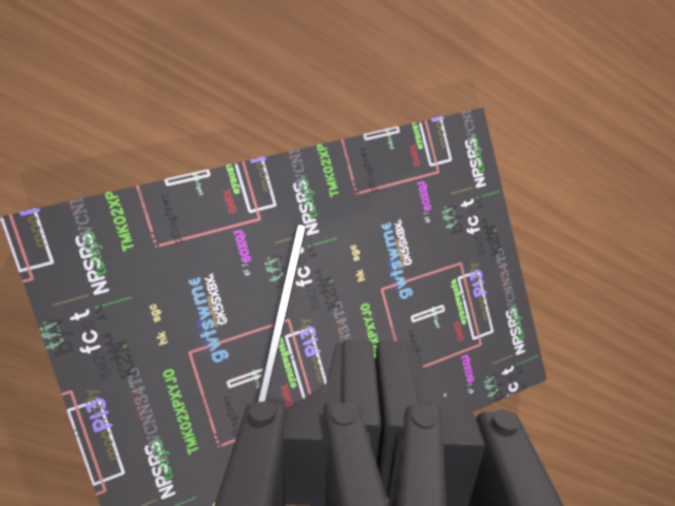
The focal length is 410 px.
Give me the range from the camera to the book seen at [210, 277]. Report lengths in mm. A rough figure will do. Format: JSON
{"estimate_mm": 145}
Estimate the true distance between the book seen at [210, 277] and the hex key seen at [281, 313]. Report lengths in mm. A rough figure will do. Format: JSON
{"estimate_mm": 28}
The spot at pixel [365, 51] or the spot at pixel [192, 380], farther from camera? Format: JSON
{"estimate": "spot at pixel [365, 51]"}
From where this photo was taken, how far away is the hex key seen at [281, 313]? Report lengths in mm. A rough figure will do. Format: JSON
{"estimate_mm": 148}
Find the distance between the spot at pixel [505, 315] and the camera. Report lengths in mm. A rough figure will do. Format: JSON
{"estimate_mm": 176}
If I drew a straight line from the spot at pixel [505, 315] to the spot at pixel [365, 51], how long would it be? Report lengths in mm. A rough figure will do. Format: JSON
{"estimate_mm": 126}
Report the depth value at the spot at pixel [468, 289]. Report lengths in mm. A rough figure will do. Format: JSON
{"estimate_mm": 171}
